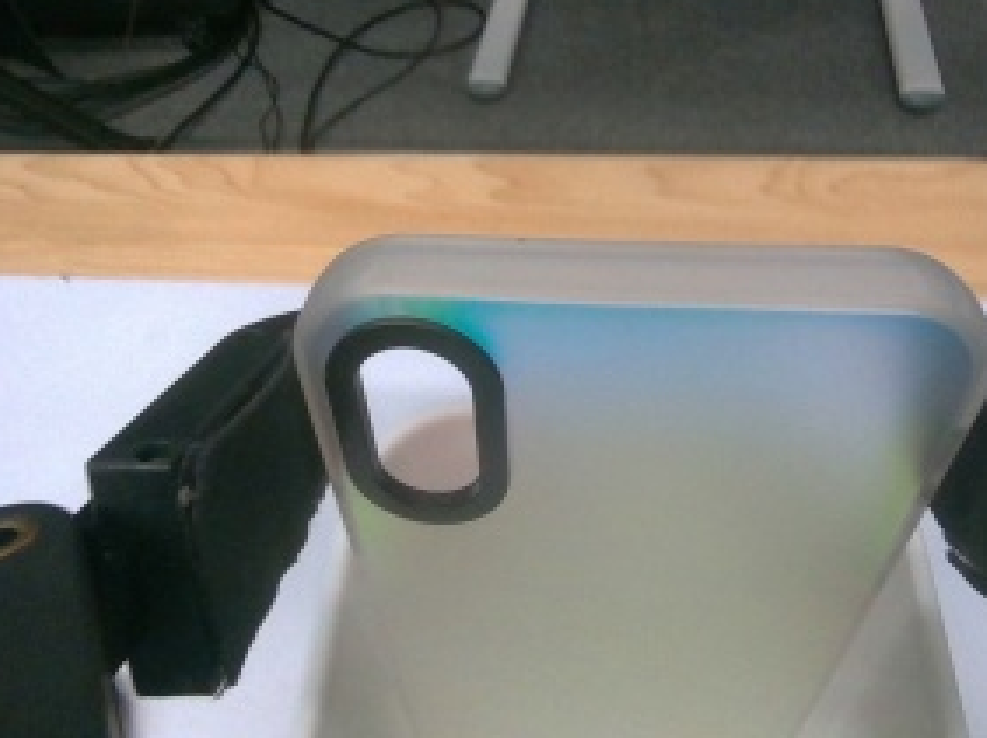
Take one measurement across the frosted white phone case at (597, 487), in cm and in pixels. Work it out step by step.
Actual span ~ 6.4 cm
Opposite edges: (334, 487), (932, 487)
Span in pixels = 932 - 334 = 598 px
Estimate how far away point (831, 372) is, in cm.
7.1
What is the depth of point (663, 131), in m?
1.299
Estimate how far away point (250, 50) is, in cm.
152.1
